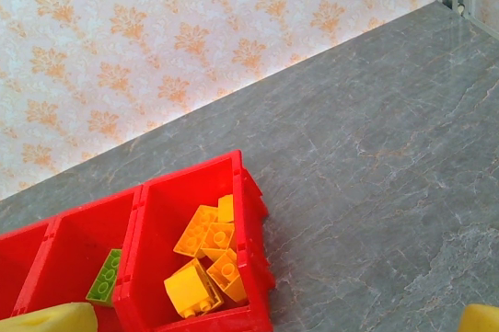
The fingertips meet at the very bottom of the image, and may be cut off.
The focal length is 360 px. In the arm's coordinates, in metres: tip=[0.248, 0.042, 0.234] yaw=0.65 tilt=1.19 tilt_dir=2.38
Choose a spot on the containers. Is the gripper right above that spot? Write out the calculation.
Containers: at (248, 245)
Going straight down, the gripper lands: below the image
Error right in the image ~ -0.087 m
Error up in the image ~ 0.125 m
Image right, in the arm's axes = (cos(yaw), sin(yaw)) = (cos(0.65), sin(0.65)) = (0.796, 0.605)
Image up, in the arm's axes = (-sin(yaw), cos(yaw)) = (-0.605, 0.796)
Move = error right * image right + error up * image up = -0.087 * (0.796, 0.605) + 0.125 * (-0.605, 0.796) = (-0.145, 0.047) m
Target = tip + move = (0.248, 0.042) + (-0.145, 0.047) = (0.103, 0.089) m
Length of the move = sqrt((-0.145)**2 + 0.047**2) = 0.152 m
Lined up (within 0.02 m)? 0.152 >= 0.02, so no
